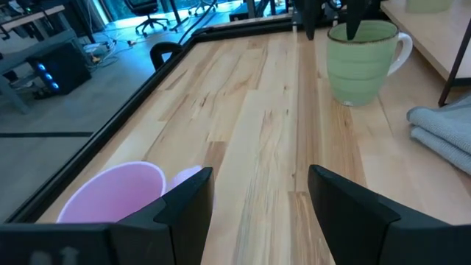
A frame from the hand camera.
the green mug at pixel (360, 57) in-plane fingertip correction (inches; positive means right and up): (5.8, 1.8)
end effector to the green mug at pixel (360, 57) axial (inches): 8.8
